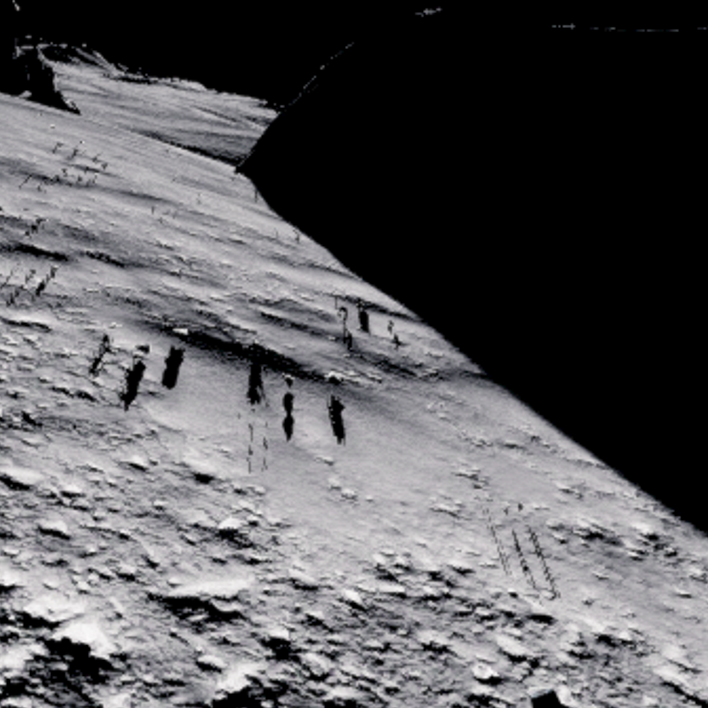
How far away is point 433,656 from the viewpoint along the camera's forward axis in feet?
4.74

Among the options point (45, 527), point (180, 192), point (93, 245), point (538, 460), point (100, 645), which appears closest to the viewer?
point (100, 645)

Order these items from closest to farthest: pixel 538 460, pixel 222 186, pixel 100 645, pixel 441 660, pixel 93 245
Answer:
pixel 100 645 → pixel 441 660 → pixel 538 460 → pixel 93 245 → pixel 222 186

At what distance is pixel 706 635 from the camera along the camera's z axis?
200cm

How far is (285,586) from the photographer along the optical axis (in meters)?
1.47

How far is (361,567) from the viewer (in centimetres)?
166

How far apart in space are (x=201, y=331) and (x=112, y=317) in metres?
0.42

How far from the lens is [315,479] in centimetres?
204

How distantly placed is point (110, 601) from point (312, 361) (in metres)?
2.07

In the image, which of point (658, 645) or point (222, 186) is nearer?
point (658, 645)

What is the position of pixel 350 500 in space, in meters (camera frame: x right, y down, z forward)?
(-0.02, 0.43, 1.99)

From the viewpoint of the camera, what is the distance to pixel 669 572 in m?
2.31

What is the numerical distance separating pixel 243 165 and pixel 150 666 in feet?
44.5

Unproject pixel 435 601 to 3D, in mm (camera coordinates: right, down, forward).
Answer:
(176, 582, 1645)

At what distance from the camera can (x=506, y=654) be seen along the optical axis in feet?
5.09

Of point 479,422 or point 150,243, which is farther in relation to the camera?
point 150,243

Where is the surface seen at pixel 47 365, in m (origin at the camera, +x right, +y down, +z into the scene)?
(-1.04, 0.04, 2.14)

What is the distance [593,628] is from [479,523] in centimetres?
44

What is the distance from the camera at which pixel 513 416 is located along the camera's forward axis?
3472 mm

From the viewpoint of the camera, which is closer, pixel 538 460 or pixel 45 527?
pixel 45 527

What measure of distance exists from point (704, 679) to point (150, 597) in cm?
133

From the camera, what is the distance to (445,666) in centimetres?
143

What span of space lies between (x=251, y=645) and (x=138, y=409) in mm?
1012
